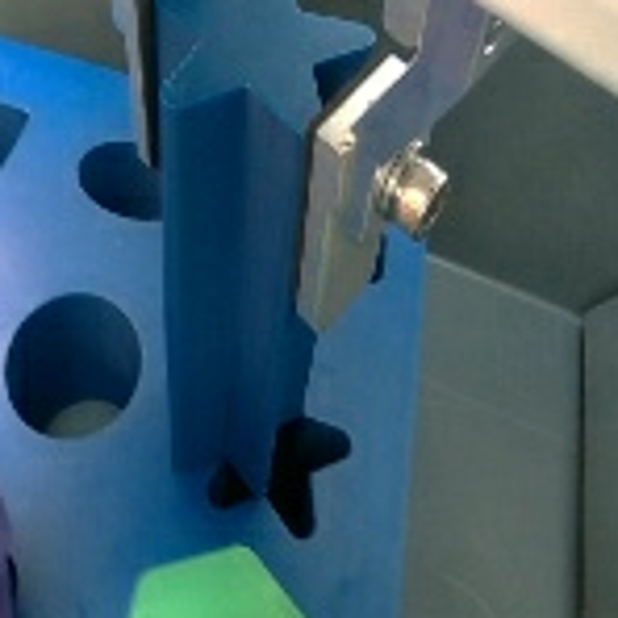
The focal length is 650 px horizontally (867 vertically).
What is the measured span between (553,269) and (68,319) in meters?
0.216

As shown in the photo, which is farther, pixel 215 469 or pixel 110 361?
pixel 110 361

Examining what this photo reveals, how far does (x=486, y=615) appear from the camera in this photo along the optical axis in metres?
0.241

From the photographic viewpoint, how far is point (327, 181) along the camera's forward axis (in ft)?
0.362

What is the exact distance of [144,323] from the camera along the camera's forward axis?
21.3cm

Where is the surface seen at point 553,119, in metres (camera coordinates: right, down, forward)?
(0.099, -0.058, 0.285)

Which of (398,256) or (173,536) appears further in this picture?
(398,256)

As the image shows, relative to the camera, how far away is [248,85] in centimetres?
11.8

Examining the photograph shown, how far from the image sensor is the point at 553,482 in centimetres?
27.4

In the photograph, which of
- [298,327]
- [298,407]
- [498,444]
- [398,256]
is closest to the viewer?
[298,327]

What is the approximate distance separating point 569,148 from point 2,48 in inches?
9.58

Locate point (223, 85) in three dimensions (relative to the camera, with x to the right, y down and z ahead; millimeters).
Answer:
(-16, -30, 117)

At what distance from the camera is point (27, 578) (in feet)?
0.544

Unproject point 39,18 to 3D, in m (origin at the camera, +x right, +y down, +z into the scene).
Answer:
(-0.138, -0.112, 0.321)

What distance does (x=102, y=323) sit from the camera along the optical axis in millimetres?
221

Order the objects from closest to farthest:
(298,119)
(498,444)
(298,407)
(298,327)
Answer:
(298,119), (298,327), (298,407), (498,444)

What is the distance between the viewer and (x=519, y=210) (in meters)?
0.305

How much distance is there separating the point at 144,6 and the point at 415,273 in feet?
0.460

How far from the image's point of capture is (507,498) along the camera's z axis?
0.266 m

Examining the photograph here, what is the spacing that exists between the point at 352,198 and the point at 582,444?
0.210 metres

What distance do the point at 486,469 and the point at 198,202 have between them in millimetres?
182

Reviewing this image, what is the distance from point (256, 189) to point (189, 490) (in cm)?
8.6

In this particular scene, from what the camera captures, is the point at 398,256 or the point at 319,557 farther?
the point at 398,256
